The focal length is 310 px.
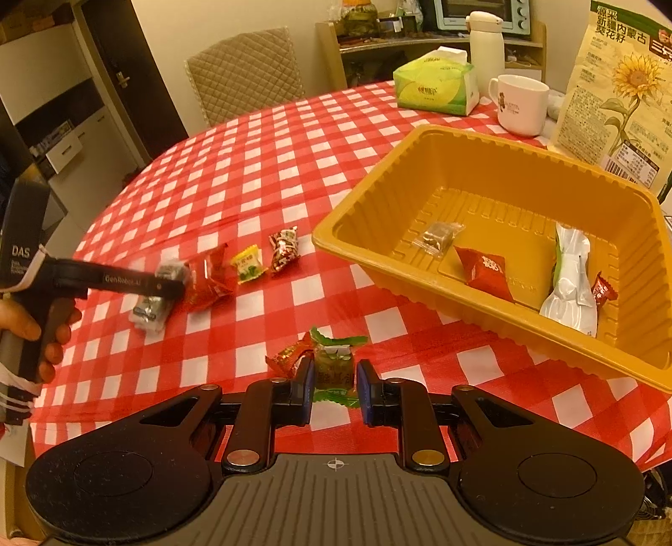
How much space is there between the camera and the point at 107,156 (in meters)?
2.219

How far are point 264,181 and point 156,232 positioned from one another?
17.9 centimetres

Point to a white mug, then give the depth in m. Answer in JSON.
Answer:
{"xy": [522, 104], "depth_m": 0.360}

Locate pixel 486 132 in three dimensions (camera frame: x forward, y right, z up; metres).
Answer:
(0.419, 0.233, 0.222)

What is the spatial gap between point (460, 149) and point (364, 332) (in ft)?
0.731

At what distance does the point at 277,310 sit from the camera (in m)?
0.274

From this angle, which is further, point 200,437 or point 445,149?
point 445,149

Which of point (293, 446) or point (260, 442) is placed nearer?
point (260, 442)

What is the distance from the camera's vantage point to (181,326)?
0.936 ft

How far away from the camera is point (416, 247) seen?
287 mm

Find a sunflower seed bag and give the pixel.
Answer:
[622,82]

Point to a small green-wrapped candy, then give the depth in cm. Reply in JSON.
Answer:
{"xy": [334, 371], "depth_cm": 13.7}

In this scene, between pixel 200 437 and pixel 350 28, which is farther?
pixel 350 28

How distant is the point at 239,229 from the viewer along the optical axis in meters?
0.358

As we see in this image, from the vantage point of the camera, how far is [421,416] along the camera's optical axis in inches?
2.83

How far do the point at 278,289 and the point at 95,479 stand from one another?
0.831ft

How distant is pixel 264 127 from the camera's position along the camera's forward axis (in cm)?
59.6

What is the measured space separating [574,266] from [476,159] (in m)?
0.154

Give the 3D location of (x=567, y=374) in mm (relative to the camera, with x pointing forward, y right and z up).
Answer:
(178, 171, -72)

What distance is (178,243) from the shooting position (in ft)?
1.219

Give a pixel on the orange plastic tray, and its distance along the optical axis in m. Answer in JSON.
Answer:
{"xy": [378, 218], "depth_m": 0.268}

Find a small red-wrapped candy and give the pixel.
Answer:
(287,358)

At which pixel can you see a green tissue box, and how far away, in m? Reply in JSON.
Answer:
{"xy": [434, 84], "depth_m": 0.449}
